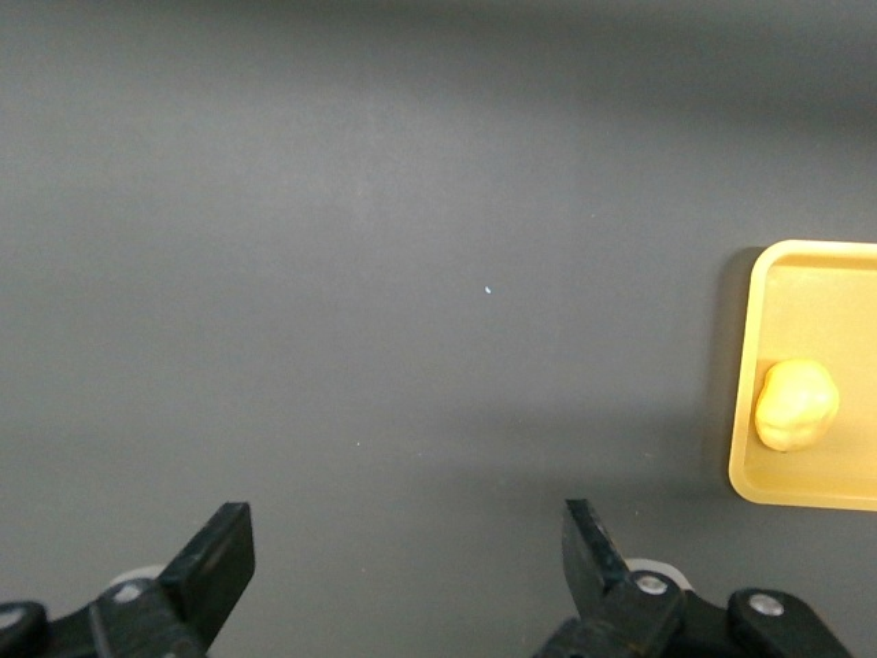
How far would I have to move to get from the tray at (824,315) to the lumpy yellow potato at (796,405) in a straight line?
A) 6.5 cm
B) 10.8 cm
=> B
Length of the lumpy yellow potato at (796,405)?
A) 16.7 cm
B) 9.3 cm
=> B
